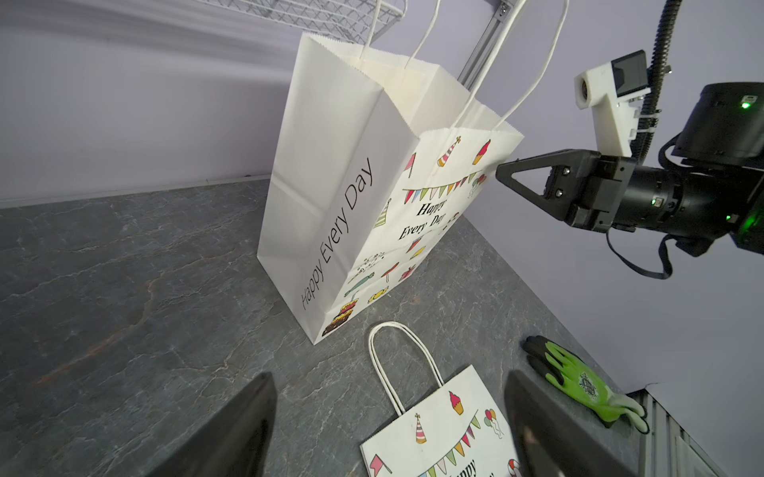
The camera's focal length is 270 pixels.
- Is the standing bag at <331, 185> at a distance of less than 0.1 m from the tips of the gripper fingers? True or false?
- false
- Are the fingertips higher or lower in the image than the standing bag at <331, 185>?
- lower
